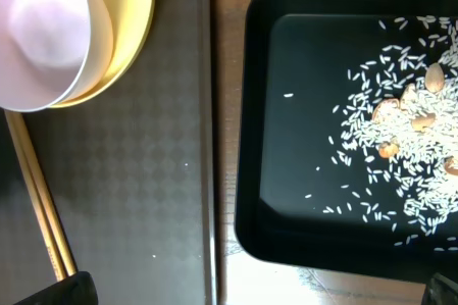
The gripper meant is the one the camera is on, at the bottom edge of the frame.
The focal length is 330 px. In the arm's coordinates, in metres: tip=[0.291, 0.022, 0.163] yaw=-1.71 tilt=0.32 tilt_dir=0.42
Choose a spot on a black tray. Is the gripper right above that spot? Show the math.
Black tray: at (311, 40)
Going straight down, the gripper lands at: (293, 191)
Error right in the picture ~ 0.010 m
Error up in the picture ~ 0.113 m
Picture right, in the arm's axes = (cos(yaw), sin(yaw)) = (cos(-1.71), sin(-1.71)) = (-0.139, -0.990)
Picture up, in the arm's axes = (-sin(yaw), cos(yaw)) = (0.990, -0.139)
Move = error right * picture right + error up * picture up = 0.010 * (-0.139, -0.990) + 0.113 * (0.990, -0.139) = (0.110, -0.026) m
Target = tip + move = (0.291, 0.022) + (0.110, -0.026) = (0.401, -0.004) m
Length of the move = sqrt(0.110**2 + (-0.026)**2) = 0.113 m
Lined up (within 0.02 m)? 0.113 >= 0.02, so no
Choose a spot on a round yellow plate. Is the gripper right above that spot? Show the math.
Round yellow plate: at (125, 18)
Going straight down, the gripper lands at: (293, 191)
Error right in the picture ~ -0.125 m
Error up in the picture ~ 0.129 m
Picture right, in the arm's axes = (cos(yaw), sin(yaw)) = (cos(-1.71), sin(-1.71)) = (-0.139, -0.990)
Picture up, in the arm's axes = (-sin(yaw), cos(yaw)) = (0.990, -0.139)
Move = error right * picture right + error up * picture up = -0.125 * (-0.139, -0.990) + 0.129 * (0.990, -0.139) = (0.145, 0.106) m
Target = tip + move = (0.291, 0.022) + (0.145, 0.106) = (0.436, 0.128) m
Length of the move = sqrt(0.145**2 + 0.106**2) = 0.180 m
Lined up (within 0.02 m)? 0.180 >= 0.02, so no
